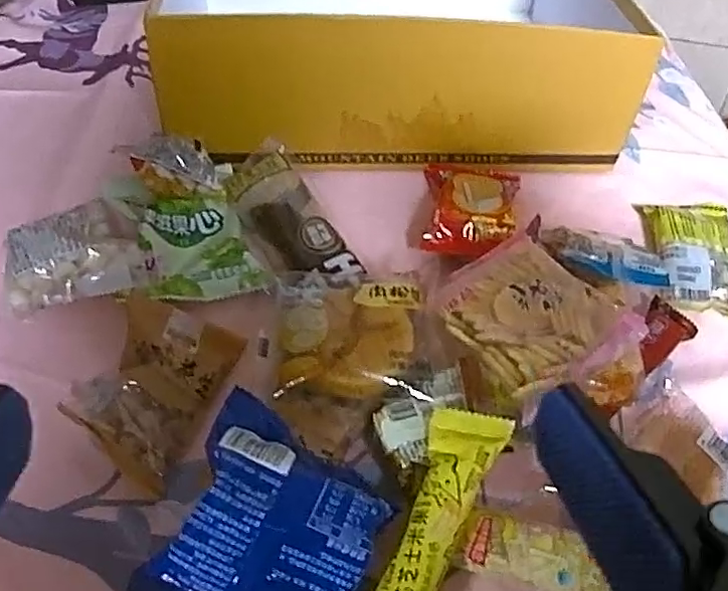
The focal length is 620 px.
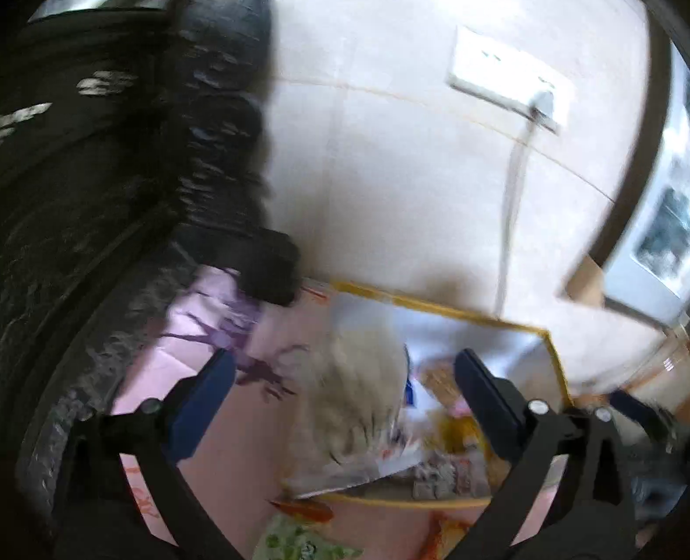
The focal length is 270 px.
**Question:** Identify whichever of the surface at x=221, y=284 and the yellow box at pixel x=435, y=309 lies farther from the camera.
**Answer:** the surface at x=221, y=284

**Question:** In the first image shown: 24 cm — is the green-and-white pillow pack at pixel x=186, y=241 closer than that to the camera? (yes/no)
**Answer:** no

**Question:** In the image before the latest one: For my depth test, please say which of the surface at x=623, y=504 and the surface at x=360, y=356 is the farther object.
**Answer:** the surface at x=360, y=356

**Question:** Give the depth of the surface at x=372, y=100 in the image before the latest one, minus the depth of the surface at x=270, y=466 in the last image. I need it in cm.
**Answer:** 12.5 cm

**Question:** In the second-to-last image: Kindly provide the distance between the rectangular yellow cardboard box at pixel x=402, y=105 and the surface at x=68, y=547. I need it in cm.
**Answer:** ~31.5 cm

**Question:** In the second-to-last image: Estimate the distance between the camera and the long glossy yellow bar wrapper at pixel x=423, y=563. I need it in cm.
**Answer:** ~24.3 cm

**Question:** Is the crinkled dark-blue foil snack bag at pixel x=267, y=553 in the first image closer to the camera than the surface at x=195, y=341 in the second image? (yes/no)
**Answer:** yes

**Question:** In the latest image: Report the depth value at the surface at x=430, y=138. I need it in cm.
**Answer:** ~30.4 cm

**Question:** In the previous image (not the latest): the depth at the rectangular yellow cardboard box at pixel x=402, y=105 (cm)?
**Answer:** ~37.2 cm

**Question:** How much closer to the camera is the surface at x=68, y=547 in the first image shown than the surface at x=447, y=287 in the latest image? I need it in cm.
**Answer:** 19.7 cm

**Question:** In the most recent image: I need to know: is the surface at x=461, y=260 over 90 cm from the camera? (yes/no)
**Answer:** no

